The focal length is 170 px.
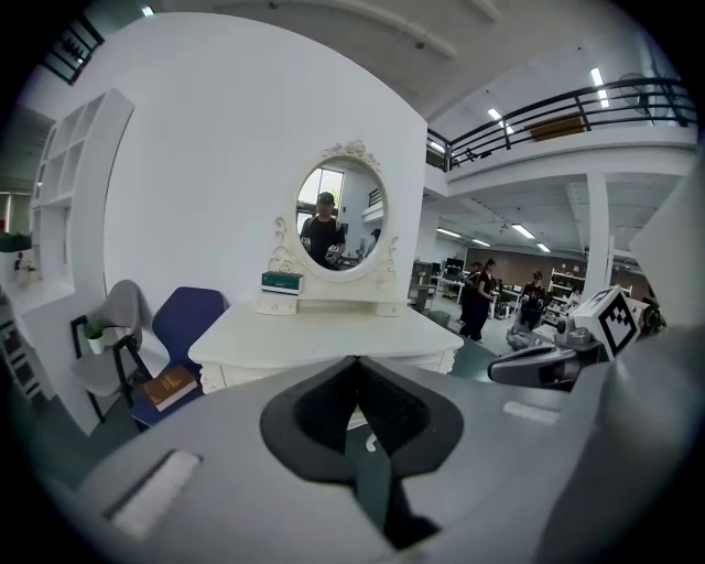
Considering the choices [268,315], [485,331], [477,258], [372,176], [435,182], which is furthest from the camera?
[477,258]

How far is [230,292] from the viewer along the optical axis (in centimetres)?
67.6

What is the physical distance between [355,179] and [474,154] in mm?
3253

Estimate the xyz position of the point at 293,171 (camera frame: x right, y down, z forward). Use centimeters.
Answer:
(-26.8, -47.8, 63.7)

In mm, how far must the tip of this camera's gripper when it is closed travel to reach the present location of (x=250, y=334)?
516

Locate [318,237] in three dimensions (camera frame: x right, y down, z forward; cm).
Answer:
(-16.5, -19.5, 75.4)

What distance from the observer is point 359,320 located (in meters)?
0.721

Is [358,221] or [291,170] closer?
[291,170]

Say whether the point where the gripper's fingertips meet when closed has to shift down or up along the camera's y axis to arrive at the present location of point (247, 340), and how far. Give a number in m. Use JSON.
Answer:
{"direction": "down", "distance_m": 0.133}

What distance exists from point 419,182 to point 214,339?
120.3 centimetres

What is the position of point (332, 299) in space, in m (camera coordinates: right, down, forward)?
(-0.101, 0.091, 0.749)

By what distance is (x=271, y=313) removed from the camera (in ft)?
2.049

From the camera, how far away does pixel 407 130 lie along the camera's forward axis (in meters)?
0.762

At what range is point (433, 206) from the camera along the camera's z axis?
3.621 metres

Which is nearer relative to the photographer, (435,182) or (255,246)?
(255,246)

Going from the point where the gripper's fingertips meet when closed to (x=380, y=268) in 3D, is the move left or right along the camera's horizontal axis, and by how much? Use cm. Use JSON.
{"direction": "right", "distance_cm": 13.0}

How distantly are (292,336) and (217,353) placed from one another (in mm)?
231

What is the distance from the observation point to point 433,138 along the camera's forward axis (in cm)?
251.5

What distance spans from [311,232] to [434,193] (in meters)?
2.832

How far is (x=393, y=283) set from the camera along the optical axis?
90.4cm

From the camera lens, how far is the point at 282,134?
1.913 ft

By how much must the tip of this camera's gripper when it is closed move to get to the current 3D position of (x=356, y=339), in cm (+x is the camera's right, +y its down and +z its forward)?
(-0.1, 15.6, 44.3)

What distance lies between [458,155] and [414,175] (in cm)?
297.5

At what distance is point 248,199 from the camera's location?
61.4 cm

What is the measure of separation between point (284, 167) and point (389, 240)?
2.012 ft

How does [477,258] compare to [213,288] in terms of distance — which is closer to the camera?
[213,288]

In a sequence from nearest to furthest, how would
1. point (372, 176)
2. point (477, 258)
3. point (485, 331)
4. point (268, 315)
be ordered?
point (268, 315) < point (372, 176) < point (485, 331) < point (477, 258)
